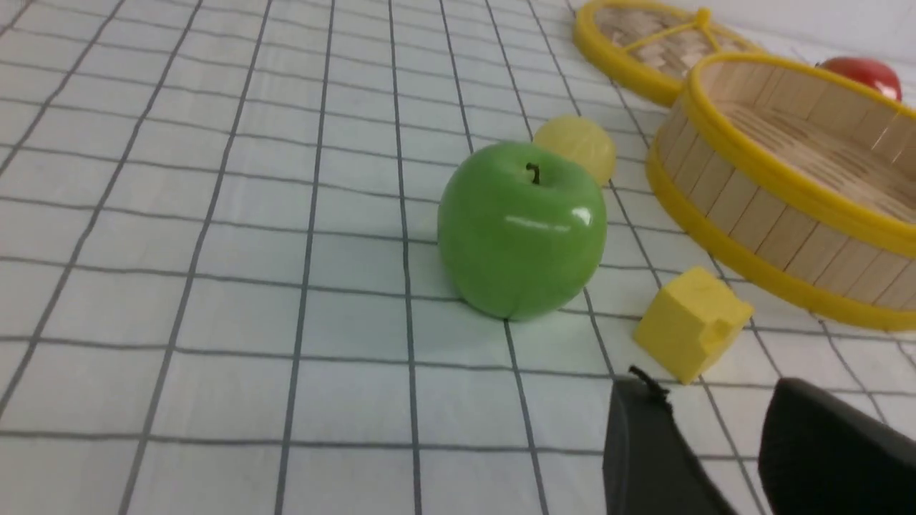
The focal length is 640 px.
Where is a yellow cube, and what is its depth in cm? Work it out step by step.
Position in the image: (695, 319)
Opposite edges: (657, 361), (723, 284)
Size in the image = √((723 − 657)² + (361 − 284)²) = 101 px
True size ≈ 4.9 cm
Depth = focal length × true size ÷ size in the image = 640 × 4.9 ÷ 101 = 31.0 cm
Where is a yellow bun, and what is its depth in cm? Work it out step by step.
Position in the image: (570, 134)
Opposite edges: (547, 122), (614, 165)
Size in the image = √((614 − 547)² + (165 − 122)²) = 80 px
True size ≈ 5.0 cm
Depth = focal length × true size ÷ size in the image = 640 × 5.0 ÷ 80 = 40.0 cm
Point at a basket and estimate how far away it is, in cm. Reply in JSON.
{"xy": [758, 204], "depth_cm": 37.0}
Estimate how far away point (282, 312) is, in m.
0.285
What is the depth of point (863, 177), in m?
0.468
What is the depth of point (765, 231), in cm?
37.3
